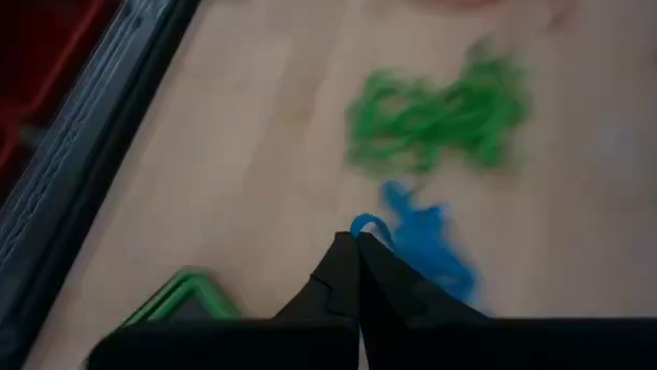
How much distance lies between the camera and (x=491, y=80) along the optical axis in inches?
11.54

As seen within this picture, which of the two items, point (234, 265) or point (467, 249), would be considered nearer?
point (467, 249)

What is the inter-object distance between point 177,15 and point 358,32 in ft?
0.641

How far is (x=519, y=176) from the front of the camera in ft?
0.859

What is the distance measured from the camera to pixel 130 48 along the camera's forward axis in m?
0.356

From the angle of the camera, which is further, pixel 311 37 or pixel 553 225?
pixel 311 37

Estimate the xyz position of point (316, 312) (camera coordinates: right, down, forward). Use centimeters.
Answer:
(-0.2, 2.2, 6.0)

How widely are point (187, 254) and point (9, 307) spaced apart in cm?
14.4

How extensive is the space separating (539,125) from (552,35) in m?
0.094

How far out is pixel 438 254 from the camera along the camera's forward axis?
250mm

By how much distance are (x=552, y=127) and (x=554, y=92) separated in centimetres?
3.4

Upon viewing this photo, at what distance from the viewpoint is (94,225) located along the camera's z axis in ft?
0.997

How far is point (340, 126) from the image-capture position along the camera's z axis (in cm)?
30.2

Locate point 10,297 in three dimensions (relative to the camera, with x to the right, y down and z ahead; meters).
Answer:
(-0.257, 0.091, 0.274)

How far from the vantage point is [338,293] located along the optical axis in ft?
0.220

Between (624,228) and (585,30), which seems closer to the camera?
(624,228)

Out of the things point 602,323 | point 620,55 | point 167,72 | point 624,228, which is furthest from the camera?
point 167,72

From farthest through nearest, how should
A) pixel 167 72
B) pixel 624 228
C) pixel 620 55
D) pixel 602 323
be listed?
pixel 167 72 > pixel 620 55 > pixel 624 228 > pixel 602 323

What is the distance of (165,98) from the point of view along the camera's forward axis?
1.127ft

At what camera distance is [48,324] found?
0.277m

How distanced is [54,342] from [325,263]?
0.308 metres

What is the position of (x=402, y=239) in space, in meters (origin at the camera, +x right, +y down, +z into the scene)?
(0.055, 0.041, 0.257)

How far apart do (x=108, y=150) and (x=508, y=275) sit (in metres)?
0.354
